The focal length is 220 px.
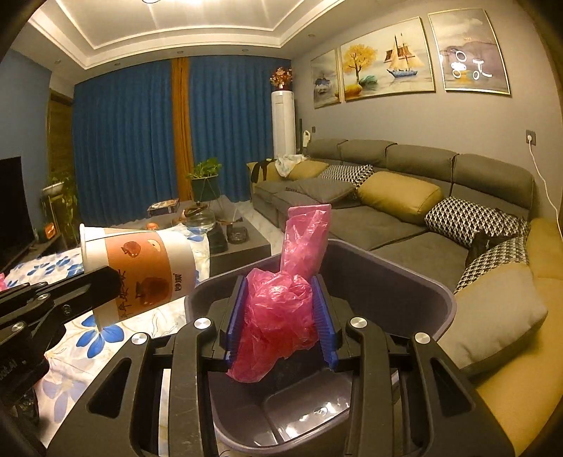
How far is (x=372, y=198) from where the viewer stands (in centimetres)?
151.0

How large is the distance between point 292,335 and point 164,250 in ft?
0.31

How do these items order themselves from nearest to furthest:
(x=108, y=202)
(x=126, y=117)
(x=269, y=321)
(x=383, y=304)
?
(x=269, y=321) < (x=383, y=304) < (x=126, y=117) < (x=108, y=202)

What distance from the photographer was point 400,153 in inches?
59.14

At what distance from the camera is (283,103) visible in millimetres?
2837

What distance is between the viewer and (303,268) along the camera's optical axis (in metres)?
0.12

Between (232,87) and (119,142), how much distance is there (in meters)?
1.89

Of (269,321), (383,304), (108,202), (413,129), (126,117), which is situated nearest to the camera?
(269,321)

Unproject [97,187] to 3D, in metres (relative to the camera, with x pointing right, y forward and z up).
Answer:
(-2.719, 2.363, 0.643)

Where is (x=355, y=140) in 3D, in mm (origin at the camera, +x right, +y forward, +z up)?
(798, 2053, 942)

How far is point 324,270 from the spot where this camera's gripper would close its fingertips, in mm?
211

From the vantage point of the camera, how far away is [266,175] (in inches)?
105.50

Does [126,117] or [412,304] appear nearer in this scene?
[412,304]

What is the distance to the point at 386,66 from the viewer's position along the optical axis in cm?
146.4

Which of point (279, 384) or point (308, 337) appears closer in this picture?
point (308, 337)

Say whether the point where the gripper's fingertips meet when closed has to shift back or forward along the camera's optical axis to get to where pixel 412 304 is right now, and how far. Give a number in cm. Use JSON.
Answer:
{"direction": "forward", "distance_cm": 6.6}

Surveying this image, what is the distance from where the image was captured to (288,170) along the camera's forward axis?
253.4cm

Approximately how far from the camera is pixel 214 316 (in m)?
0.08

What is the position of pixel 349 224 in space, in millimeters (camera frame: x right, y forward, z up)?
(417, 1252, 36)

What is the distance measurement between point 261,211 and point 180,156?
1.52m

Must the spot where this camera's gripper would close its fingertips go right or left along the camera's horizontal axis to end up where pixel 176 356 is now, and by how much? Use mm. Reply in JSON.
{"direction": "left", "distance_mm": 34}

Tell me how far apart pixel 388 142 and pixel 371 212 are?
0.77 metres

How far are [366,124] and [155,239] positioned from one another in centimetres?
241.0

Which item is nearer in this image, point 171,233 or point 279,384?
point 171,233

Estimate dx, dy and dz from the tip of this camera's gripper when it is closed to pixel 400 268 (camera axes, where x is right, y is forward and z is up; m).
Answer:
(0.132, 0.083, -0.005)

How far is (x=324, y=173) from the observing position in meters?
2.14

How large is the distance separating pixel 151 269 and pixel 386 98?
2286 millimetres
